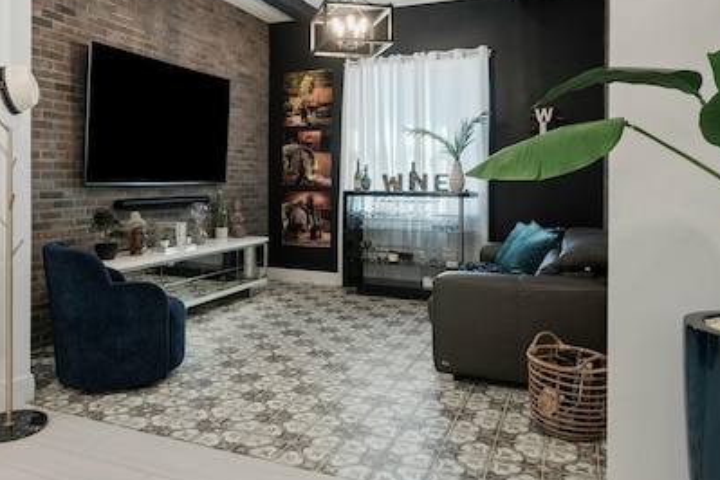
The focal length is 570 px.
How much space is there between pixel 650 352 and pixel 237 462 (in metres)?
1.64

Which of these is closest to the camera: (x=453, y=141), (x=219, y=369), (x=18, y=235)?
(x=18, y=235)

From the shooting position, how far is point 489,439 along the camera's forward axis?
2.80m

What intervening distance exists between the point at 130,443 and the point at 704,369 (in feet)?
7.41

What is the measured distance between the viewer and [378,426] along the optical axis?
9.44 feet

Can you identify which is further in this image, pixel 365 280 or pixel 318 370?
pixel 365 280

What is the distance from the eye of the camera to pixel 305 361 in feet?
12.5

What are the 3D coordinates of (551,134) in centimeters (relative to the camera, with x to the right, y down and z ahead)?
(43, -24, 130)

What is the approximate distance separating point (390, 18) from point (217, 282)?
277 centimetres

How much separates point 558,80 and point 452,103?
1014 millimetres

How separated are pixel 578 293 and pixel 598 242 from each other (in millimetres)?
484

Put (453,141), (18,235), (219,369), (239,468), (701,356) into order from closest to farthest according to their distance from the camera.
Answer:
1. (701,356)
2. (239,468)
3. (18,235)
4. (219,369)
5. (453,141)

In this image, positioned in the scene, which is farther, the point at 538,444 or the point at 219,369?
the point at 219,369

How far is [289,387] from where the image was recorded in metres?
3.35

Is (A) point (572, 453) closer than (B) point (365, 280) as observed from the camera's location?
Yes

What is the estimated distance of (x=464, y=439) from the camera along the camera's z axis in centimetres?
278

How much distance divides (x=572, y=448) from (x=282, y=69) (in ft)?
16.6

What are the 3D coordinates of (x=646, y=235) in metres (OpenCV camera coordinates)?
(0.89, -0.02, 1.86)

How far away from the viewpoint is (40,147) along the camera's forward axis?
3.73 meters

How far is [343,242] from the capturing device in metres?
6.04

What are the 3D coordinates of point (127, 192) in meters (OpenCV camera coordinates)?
(-1.93, -0.40, 4.54)

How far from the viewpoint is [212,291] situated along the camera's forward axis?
5.00m

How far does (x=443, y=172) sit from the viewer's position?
5.89 metres
